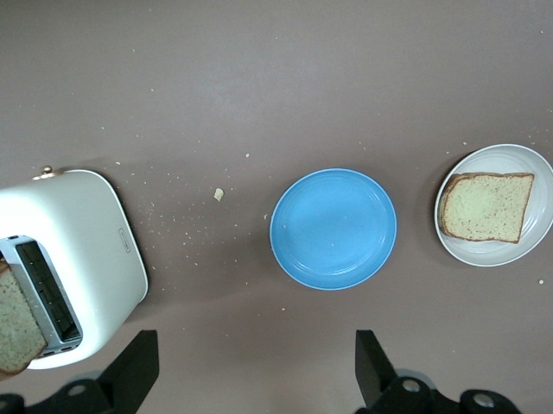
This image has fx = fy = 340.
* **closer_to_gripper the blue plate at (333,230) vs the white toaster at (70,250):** the white toaster
